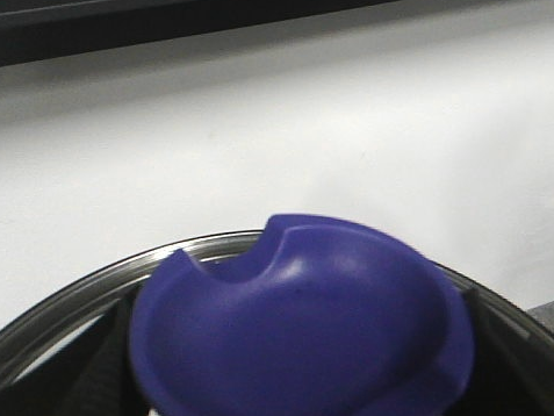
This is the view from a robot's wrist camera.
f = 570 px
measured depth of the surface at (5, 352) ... 16 centimetres
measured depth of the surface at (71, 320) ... 17 centimetres
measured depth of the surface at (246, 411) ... 10 centimetres
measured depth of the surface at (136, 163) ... 36 centimetres
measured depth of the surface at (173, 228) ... 38 centimetres
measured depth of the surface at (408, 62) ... 38 centimetres
